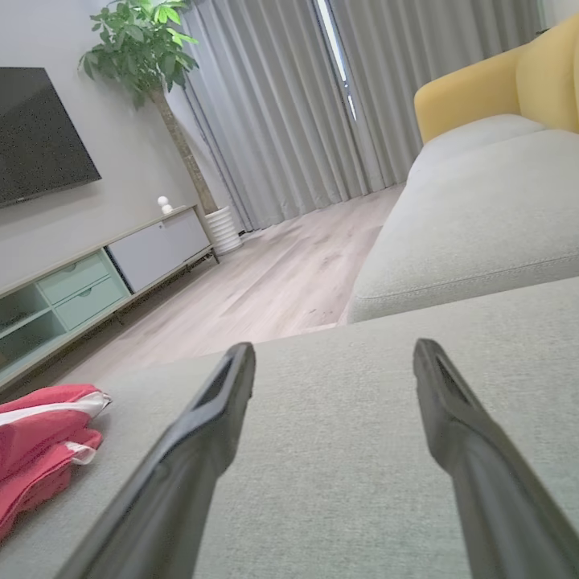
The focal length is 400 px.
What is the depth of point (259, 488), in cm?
26.3
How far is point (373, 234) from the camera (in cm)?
227.8
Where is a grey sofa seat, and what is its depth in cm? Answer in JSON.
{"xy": [530, 210], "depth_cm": 61.4}
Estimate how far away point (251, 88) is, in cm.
350.1
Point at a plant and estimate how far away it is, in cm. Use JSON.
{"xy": [140, 59], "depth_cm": 281.9}
